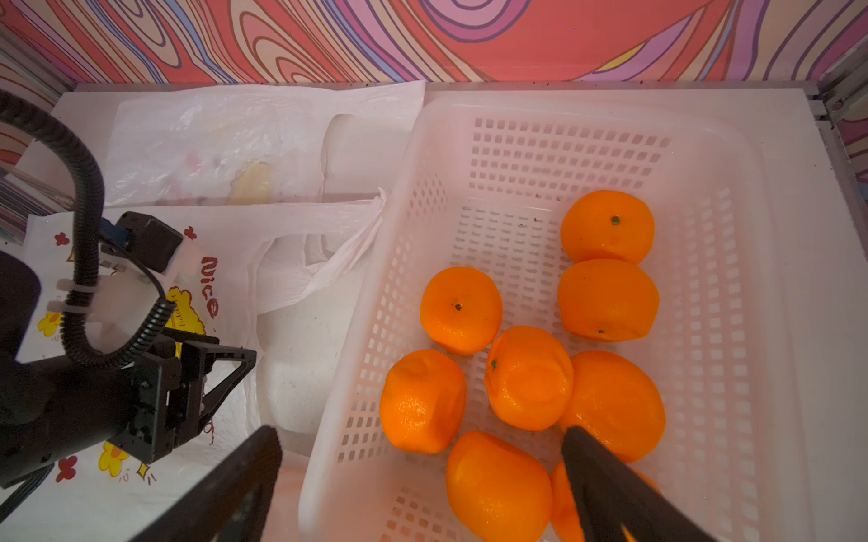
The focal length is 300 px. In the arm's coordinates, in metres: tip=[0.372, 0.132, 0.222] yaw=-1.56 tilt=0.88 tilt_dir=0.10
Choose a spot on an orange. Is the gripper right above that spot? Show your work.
Orange: at (529, 367)
Going straight down, the gripper lands at: (441, 426)
Gap right in the picture: about 0.066 m
Gap up in the picture: about 0.037 m
Picture right, in the arm's axes = (cos(yaw), sin(yaw)) = (cos(-1.56), sin(-1.56)) = (0.011, -1.000)
Picture up, in the arm's axes = (-sin(yaw), cos(yaw)) = (1.000, 0.011)
Move = gap right * picture right + gap up * picture up = 0.066 * (0.011, -1.000) + 0.037 * (1.000, 0.011) = (0.038, -0.066) m
Goal = tip + move = (0.372, 0.132) + (0.038, -0.066) = (0.410, 0.066) m
Length of the move = sqrt(0.038^2 + (-0.066)^2) = 0.076 m
Lined up (within 0.02 m)? 0.076 >= 0.02, so no
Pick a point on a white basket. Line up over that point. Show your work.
White basket: at (502, 162)
Going straight down, the gripper lands at: (441, 426)
Gap right in the picture: about 0.068 m
Gap up in the picture: about 0.232 m
Picture right, in the arm's axes = (cos(yaw), sin(yaw)) = (cos(-1.56), sin(-1.56)) = (0.011, -1.000)
Picture up, in the arm's axes = (-sin(yaw), cos(yaw)) = (1.000, 0.011)
Move = gap right * picture right + gap up * picture up = 0.068 * (0.011, -1.000) + 0.232 * (1.000, 0.011) = (0.233, -0.065) m
Goal = tip + move = (0.372, 0.132) + (0.233, -0.065) = (0.605, 0.067) m
Length of the move = sqrt(0.233^2 + (-0.065)^2) = 0.242 m
Lined up to begin with (within 0.02 m)? 0.242 >= 0.02, so no
